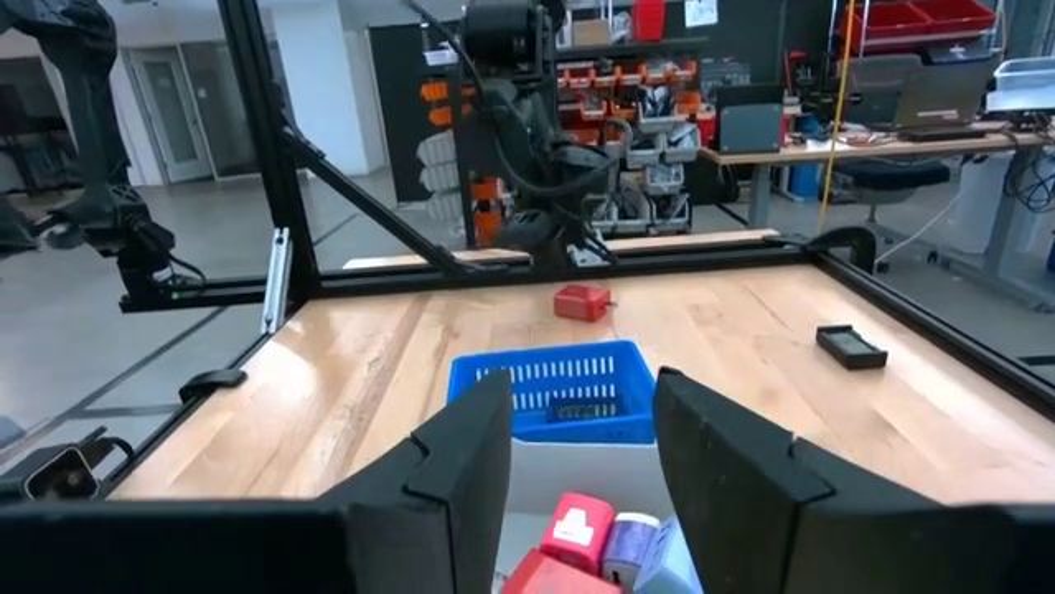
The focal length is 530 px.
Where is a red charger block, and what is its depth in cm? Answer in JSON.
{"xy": [584, 517], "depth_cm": 29.8}
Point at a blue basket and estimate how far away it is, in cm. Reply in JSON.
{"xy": [577, 377], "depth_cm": 44.2}
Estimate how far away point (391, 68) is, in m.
4.060
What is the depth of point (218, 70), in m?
4.491
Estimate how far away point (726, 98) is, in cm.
209.3
